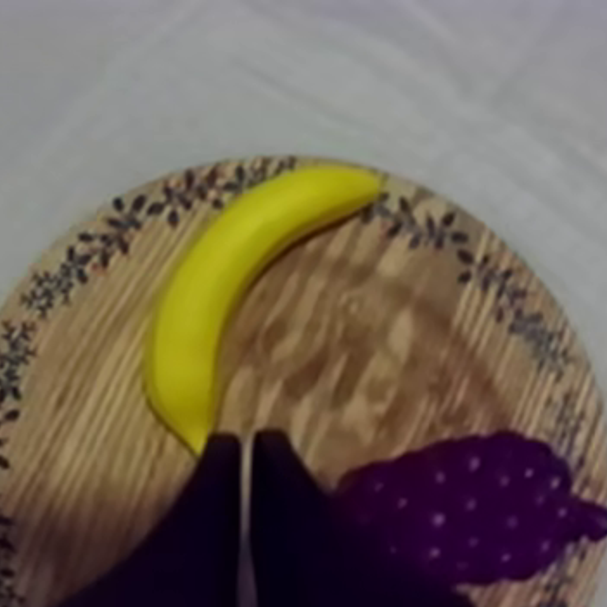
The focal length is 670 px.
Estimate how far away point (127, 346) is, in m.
0.327
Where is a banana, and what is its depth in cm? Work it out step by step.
Pixel: (225, 286)
Opposite edges: (151, 408), (322, 164)
Span in pixels = √((322 − 151)² + (408 − 164)²) = 298 px
Actual span ≈ 13.9 cm
Depth = focal length × actual span / span in pixels = 670 × 13.9 / 298 = 31.3 cm
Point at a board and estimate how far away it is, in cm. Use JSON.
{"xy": [44, 452], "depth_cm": 31.2}
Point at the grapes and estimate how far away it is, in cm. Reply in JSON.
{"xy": [469, 512], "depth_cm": 25.6}
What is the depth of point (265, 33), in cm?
37.9
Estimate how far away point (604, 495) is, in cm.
28.8
